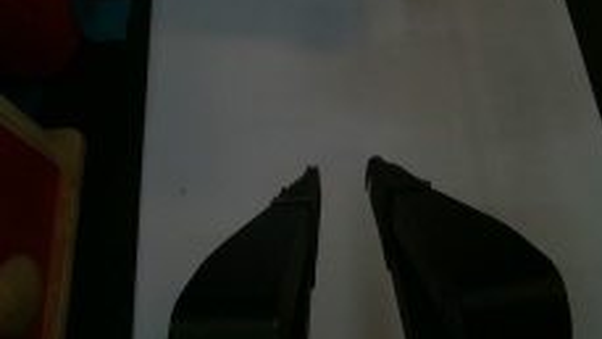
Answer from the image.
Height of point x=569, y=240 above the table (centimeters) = 0.0
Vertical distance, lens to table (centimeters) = 20.2
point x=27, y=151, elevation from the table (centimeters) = 3.1
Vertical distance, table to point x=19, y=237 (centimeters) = 3.0
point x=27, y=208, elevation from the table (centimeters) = 2.7
